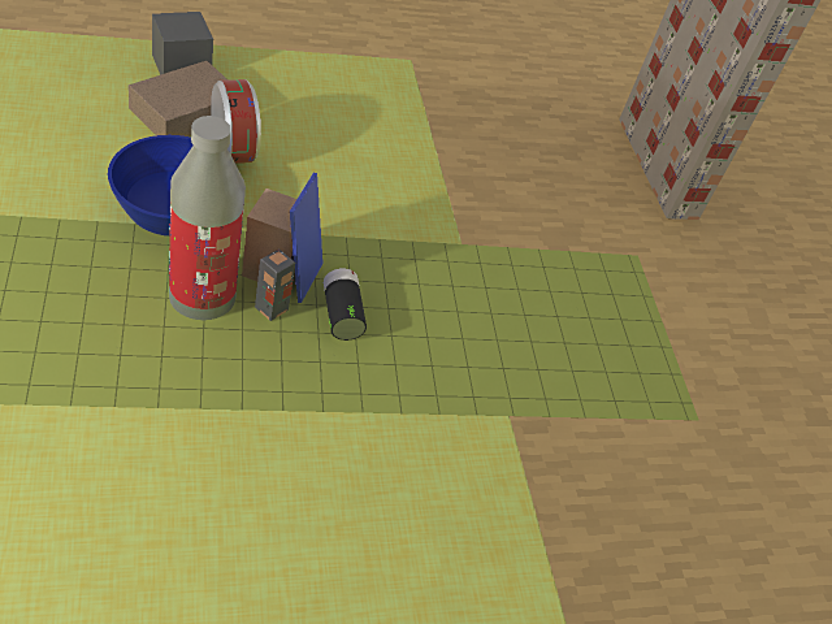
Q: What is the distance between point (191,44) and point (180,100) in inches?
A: ~3.3 inches
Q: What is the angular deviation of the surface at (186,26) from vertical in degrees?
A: ~90°
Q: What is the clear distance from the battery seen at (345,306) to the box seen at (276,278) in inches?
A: ~1.3 inches
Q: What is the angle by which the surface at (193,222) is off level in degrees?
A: ~90°
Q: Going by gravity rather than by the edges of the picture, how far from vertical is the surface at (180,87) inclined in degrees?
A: ~90°
